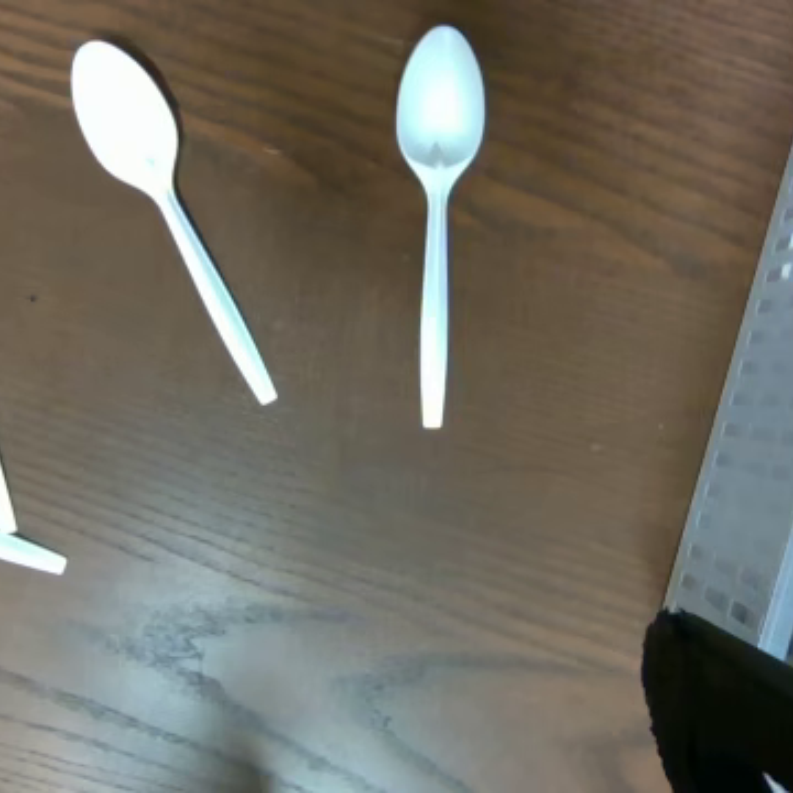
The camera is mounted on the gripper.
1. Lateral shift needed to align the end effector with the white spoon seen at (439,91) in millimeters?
58 mm to the right
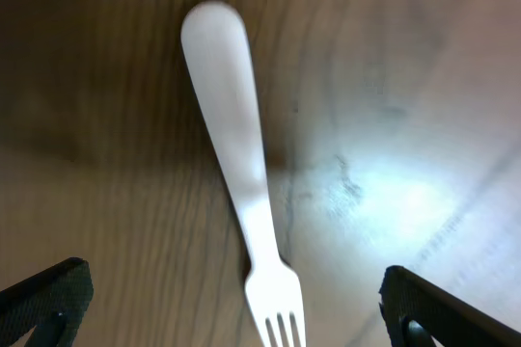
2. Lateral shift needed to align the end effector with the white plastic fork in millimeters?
7 mm to the left
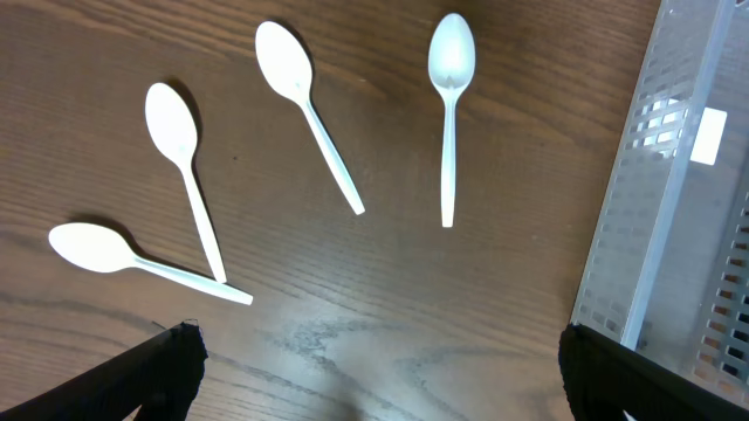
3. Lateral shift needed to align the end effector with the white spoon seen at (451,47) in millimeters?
58 mm to the right
